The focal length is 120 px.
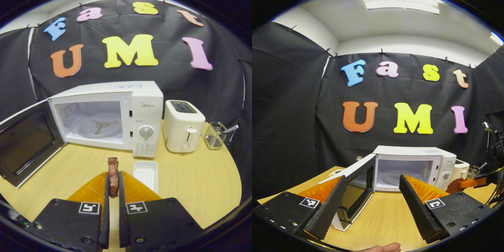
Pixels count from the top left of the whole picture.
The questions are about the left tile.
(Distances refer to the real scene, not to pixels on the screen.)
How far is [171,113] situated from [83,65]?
68.8 centimetres

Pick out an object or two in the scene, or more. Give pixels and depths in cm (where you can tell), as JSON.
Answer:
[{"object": "small white tray", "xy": [146, 175], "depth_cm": 30.5}, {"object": "food", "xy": [113, 171], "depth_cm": 12.7}, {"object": "wooden table", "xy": [199, 182]}, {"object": "wire cutlery basket", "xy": [215, 134]}, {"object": "turntable", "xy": [99, 127], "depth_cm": 52.6}, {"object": "microwave oven", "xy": [145, 101], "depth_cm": 27.4}]

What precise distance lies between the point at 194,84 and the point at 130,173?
0.70m

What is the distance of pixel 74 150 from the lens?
17.16 inches

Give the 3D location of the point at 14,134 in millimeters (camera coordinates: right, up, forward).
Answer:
(-365, -32, 235)

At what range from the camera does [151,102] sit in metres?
0.27

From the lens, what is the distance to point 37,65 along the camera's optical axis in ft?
2.07

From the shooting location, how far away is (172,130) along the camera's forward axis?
377 mm

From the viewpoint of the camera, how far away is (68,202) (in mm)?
56

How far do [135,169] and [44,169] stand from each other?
1.134 feet

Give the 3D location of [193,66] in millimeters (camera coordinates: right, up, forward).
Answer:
(457, 428, 534)

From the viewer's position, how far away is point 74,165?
35.9cm

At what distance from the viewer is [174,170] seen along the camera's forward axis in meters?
0.32

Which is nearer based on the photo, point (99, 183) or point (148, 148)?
point (99, 183)

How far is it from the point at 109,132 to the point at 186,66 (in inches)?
26.06

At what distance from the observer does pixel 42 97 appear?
79.9 cm

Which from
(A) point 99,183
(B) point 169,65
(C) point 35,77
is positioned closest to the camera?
(A) point 99,183

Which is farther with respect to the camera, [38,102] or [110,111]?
[110,111]
